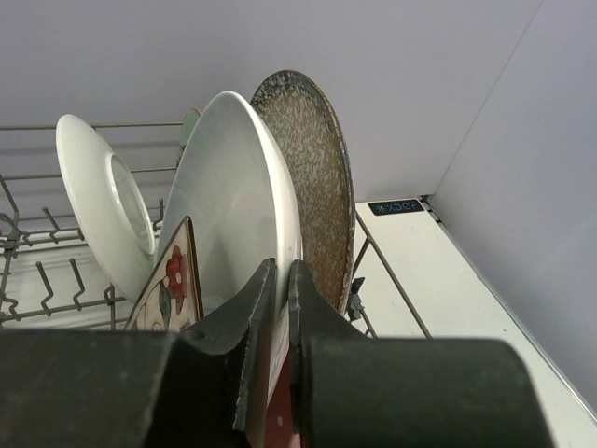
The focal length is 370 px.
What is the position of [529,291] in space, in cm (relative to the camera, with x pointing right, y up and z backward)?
(35.8, -9.7, -56.1)

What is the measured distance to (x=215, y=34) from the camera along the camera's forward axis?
40.4cm

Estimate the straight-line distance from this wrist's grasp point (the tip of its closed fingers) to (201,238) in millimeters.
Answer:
126

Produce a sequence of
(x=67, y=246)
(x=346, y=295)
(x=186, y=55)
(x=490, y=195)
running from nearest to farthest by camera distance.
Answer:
(x=346, y=295), (x=186, y=55), (x=67, y=246), (x=490, y=195)

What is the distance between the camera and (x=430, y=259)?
0.596m

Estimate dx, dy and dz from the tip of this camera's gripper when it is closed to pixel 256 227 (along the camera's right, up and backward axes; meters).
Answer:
(-0.017, 0.018, -0.056)

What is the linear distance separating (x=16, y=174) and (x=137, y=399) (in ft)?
1.711

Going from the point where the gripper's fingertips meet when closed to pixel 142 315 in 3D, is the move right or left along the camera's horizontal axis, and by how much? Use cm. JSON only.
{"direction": "left", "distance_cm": 11.9}

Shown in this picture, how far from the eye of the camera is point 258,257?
0.658 feet

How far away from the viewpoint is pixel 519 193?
562mm

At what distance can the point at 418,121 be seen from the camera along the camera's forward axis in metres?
0.588

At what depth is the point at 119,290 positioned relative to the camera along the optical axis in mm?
312

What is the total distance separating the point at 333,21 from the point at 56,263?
44.7cm

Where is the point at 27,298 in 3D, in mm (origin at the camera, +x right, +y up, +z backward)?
(-305, -77, -406)

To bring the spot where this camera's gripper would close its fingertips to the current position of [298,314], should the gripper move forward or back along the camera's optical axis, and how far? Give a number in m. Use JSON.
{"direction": "back", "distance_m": 0.058}

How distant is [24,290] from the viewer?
41.1 centimetres

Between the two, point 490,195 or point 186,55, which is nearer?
point 186,55

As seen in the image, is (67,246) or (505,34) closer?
(67,246)

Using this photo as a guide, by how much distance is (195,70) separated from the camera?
1.393ft

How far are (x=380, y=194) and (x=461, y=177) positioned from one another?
14.9 cm

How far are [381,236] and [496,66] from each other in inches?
12.39

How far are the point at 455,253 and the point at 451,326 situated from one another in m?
0.155

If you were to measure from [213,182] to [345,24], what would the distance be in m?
0.317

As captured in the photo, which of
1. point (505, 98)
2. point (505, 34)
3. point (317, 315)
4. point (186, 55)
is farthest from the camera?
point (505, 98)

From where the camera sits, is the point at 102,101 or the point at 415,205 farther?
the point at 415,205

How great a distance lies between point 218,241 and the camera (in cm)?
24.3

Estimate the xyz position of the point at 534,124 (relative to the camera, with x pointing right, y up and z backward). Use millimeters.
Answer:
(345, 153, -528)
